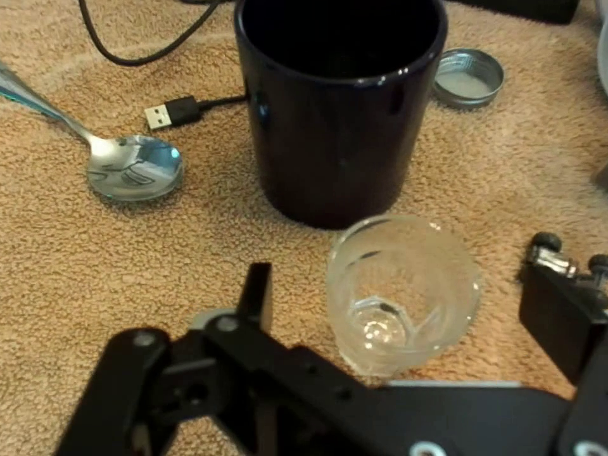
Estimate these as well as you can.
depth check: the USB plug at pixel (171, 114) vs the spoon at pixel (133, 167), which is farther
USB plug

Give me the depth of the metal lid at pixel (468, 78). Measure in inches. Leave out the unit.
11.3

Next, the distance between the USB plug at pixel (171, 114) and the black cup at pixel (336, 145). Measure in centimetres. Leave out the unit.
12.7

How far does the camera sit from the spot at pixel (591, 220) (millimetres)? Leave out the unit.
237

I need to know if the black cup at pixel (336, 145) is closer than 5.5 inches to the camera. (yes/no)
No.

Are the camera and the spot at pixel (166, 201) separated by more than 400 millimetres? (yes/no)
No.

